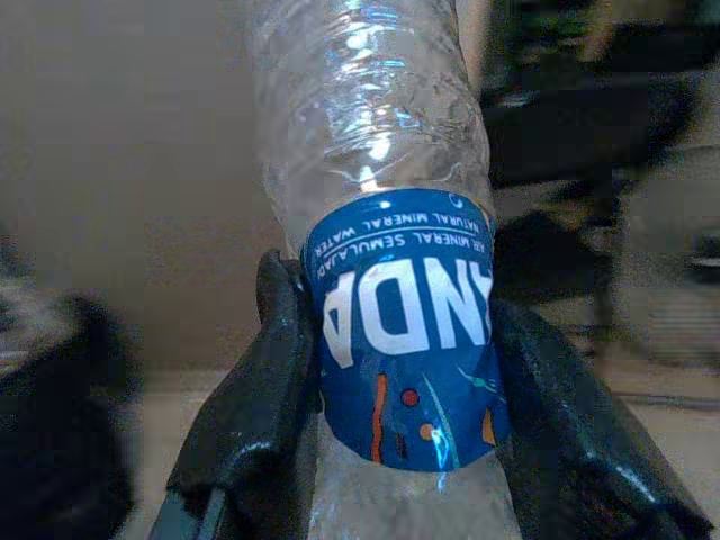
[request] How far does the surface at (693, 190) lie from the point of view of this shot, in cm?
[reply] approximately 87.3 cm
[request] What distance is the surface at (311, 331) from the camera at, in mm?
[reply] approximately 78 mm
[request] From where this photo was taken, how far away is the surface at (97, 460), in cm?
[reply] approximately 82.3 cm
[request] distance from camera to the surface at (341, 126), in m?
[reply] approximately 0.096 m
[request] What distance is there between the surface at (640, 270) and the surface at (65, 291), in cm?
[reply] approximately 112.5 cm
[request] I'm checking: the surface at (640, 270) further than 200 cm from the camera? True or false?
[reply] false
